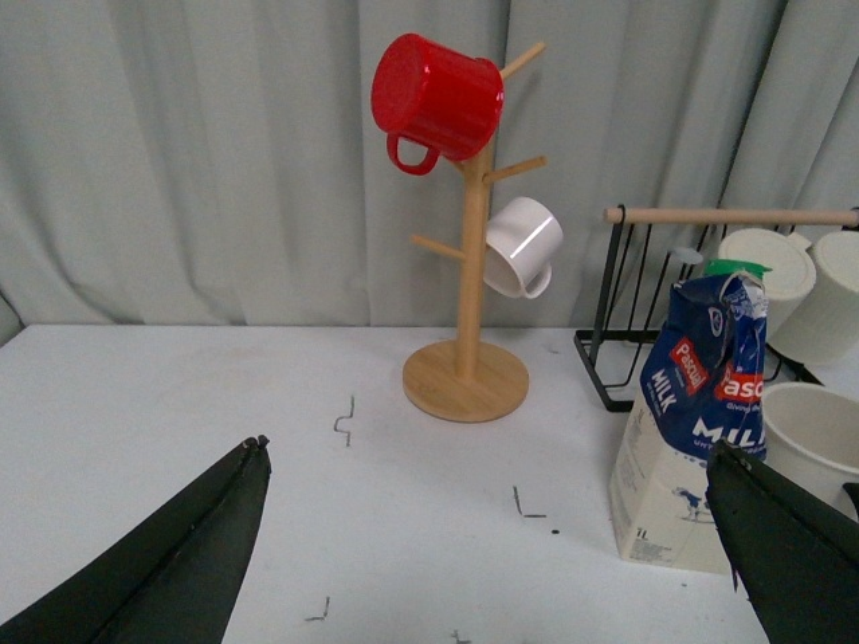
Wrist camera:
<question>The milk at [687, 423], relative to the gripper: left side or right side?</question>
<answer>right</answer>
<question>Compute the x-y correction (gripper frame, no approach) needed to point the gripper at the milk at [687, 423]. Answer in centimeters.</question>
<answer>right 13.4, down 12.3</answer>
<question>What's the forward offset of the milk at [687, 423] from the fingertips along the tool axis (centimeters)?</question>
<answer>15.3</answer>
